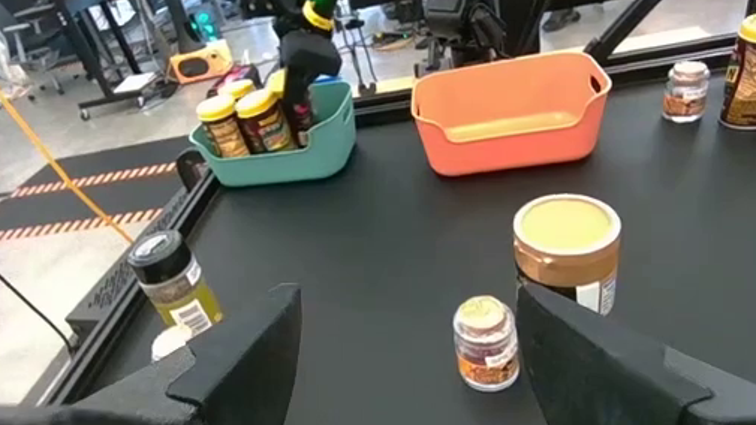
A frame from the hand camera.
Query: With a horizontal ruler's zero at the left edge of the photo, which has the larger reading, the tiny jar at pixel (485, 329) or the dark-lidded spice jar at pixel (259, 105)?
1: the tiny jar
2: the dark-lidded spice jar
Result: 1
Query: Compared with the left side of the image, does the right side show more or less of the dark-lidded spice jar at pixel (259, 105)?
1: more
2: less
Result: 2
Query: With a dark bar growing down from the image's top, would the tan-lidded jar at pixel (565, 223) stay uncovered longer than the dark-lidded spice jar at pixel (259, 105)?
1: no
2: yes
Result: 2
